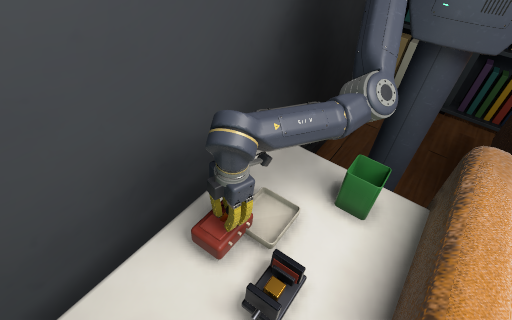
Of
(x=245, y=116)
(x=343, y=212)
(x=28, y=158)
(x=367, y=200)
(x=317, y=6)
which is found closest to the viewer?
(x=245, y=116)

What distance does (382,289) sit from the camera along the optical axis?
2.231 ft

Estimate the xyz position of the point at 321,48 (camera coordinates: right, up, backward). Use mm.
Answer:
(313, 532, -1478)

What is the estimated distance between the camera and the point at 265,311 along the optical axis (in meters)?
0.56

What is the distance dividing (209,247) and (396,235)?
47.3 cm

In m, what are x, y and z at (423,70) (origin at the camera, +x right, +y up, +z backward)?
(0.501, 0.268, -0.926)

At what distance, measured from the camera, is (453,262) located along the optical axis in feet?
1.73

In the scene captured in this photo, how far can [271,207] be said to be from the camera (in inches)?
31.96

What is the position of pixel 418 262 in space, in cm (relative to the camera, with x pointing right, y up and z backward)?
(35.1, -22.1, -66.9)

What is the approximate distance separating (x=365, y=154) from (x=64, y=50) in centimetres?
196.2

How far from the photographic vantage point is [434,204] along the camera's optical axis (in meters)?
0.85

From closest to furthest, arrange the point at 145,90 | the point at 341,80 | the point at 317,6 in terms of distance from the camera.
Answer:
the point at 145,90, the point at 317,6, the point at 341,80

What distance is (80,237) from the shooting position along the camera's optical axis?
0.74 meters

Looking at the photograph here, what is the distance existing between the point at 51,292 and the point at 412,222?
36.35 inches

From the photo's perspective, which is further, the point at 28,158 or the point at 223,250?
the point at 223,250

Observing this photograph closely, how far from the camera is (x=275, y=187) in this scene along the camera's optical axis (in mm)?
876

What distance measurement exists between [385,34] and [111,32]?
56.3 centimetres

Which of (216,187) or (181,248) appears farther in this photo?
(181,248)

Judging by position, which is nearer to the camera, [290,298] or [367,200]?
[290,298]

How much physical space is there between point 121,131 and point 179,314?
1.340ft

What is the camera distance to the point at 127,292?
630 millimetres

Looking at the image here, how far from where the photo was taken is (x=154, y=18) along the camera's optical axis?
63.7 centimetres

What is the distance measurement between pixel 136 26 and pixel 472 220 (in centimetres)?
75.1
